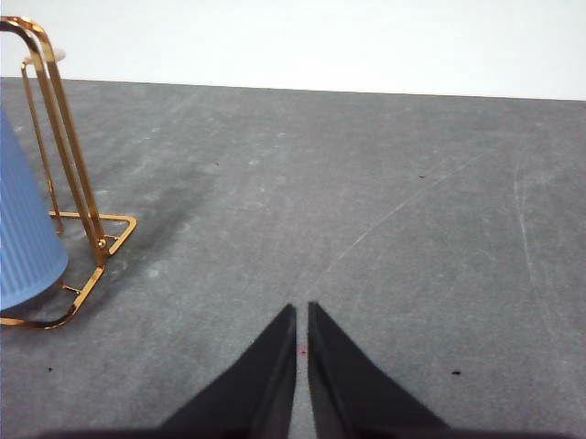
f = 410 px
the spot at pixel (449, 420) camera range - 8.5 inches
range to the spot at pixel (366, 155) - 19.1 inches
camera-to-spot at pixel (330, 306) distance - 11.2 inches
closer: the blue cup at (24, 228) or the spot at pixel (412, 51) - the blue cup at (24, 228)
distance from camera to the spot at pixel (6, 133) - 8.9 inches
